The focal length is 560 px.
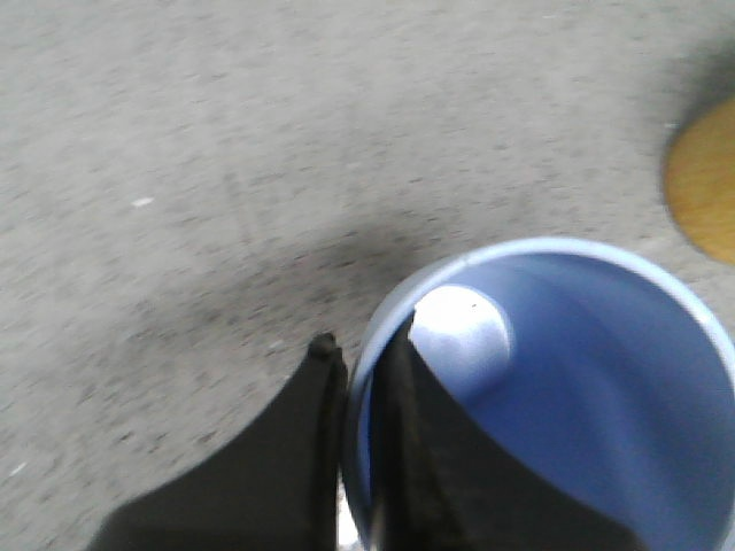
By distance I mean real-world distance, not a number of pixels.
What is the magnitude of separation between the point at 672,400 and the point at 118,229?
22.2cm

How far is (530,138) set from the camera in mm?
275

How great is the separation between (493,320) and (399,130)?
0.380 ft

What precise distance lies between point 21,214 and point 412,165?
176 mm

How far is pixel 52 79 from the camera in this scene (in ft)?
0.863

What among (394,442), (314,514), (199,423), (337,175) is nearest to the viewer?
(314,514)

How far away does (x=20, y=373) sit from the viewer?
0.236 metres

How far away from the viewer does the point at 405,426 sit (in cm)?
8.6

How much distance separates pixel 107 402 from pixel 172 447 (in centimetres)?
3.3

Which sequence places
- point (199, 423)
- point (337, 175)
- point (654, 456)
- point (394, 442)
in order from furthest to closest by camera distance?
point (337, 175) > point (199, 423) > point (654, 456) > point (394, 442)

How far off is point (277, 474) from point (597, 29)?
29.3cm

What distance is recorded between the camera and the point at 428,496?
0.070 metres

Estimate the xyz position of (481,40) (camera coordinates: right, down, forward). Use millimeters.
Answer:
(57, -105, 284)

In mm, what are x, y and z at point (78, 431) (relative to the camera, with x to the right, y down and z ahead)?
(-119, 74, 233)

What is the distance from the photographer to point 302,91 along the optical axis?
0.891 feet

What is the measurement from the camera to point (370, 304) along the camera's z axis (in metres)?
0.252

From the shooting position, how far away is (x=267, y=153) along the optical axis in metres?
0.264

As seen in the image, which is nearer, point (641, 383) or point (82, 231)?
point (641, 383)

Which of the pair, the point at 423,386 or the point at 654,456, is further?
the point at 654,456

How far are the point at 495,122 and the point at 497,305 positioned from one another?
119 millimetres

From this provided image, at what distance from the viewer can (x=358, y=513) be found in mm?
106

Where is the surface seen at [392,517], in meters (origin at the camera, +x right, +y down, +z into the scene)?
(0.004, 0.040, 0.086)

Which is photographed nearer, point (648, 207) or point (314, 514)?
point (314, 514)
